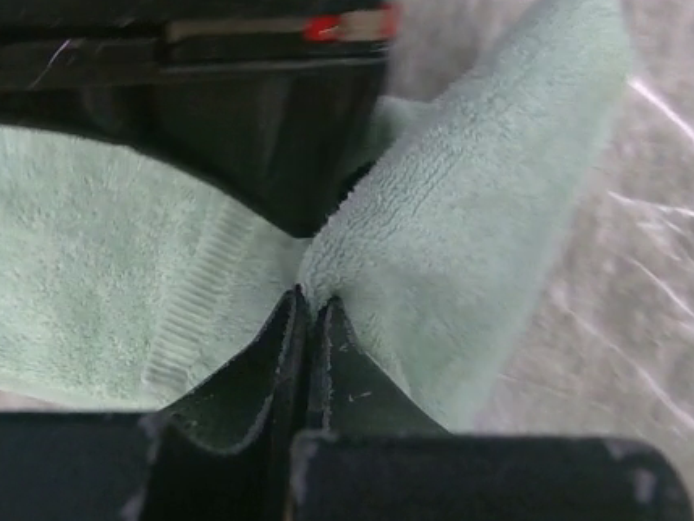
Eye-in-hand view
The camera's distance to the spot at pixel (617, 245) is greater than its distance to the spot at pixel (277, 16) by 11.1 cm.
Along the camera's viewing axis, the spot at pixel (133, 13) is 11.5 cm out.
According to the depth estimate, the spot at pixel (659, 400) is 23.9 cm from the camera.
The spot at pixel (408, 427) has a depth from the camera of 7.8 cm.
